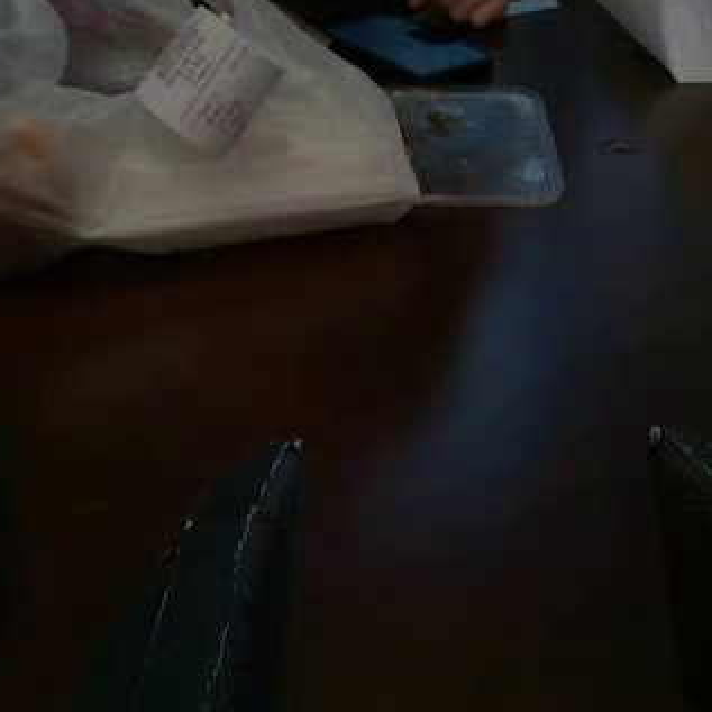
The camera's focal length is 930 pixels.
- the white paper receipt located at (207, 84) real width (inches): 2.0
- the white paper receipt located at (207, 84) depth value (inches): 16.4
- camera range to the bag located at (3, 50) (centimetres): 44.6
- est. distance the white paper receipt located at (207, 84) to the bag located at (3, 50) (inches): 4.4
